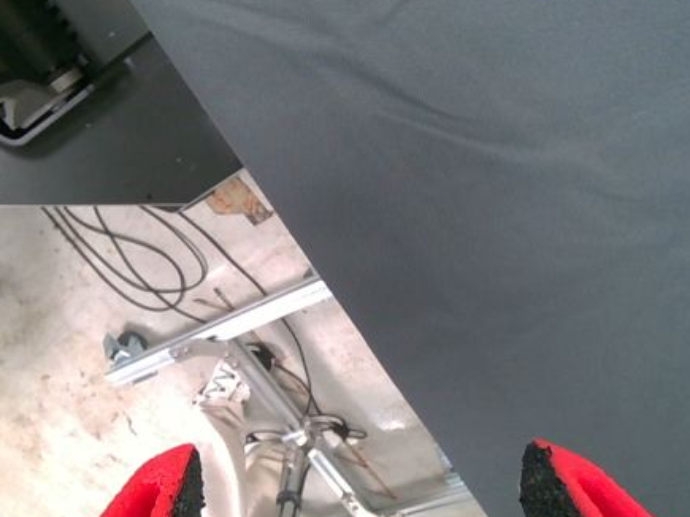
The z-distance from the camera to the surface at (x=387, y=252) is 11.3 in.
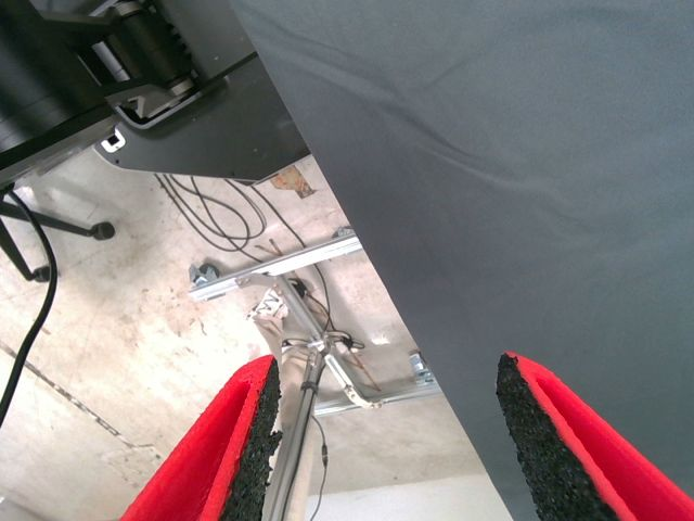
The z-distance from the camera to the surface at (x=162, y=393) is 82.1 in.
